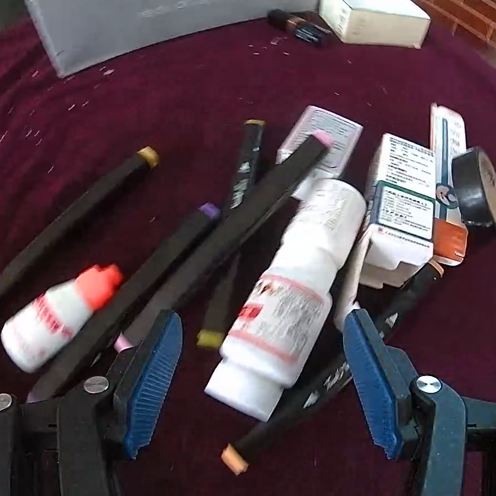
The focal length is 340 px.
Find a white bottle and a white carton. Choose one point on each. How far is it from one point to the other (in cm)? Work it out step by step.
White bottle: pixel (271, 338), depth ~ 13.0 cm
White carton: pixel (364, 16), depth ~ 27.7 cm
Gap in the image plane ~ 27.1 cm
Depth gap = 27.7 - 13.0 = 14.7 cm
Distance = sqrt(gap in the image plane**2 + depth gap**2) = sqrt(27.1**2 + 14.7**2) = 30.8 cm
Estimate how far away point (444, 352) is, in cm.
15.6
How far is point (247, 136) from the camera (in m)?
0.210
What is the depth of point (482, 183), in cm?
16.1
